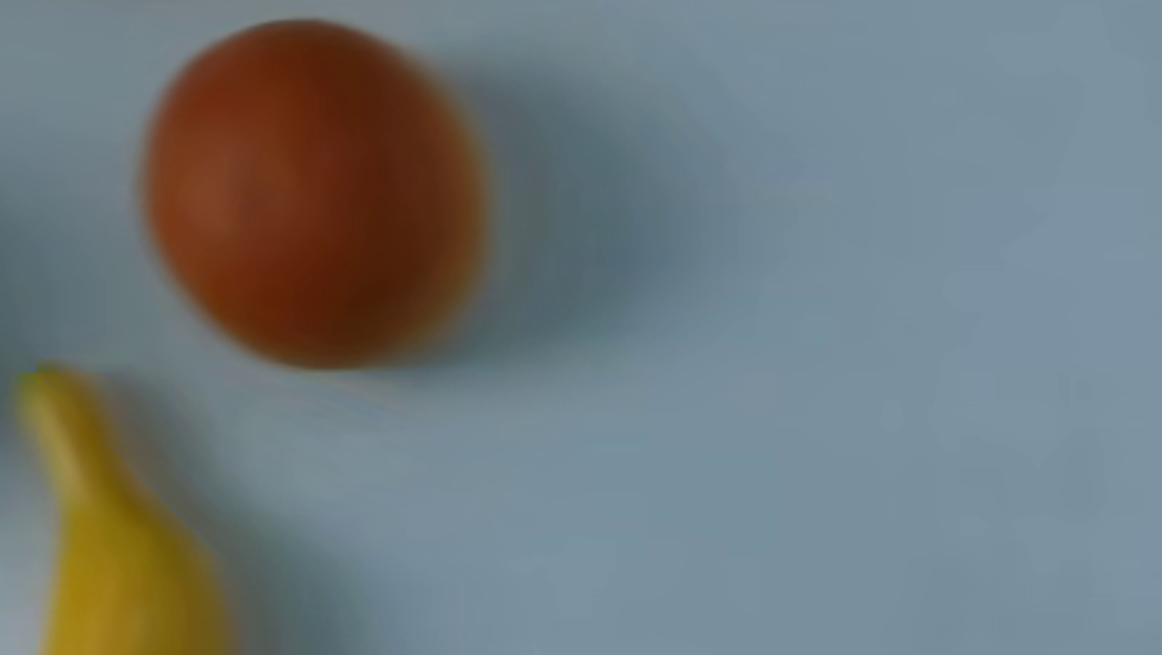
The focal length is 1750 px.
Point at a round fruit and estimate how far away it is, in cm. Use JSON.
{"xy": [312, 171], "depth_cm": 32.8}
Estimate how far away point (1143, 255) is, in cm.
39.0
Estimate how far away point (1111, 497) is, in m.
0.386
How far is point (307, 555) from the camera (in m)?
0.377
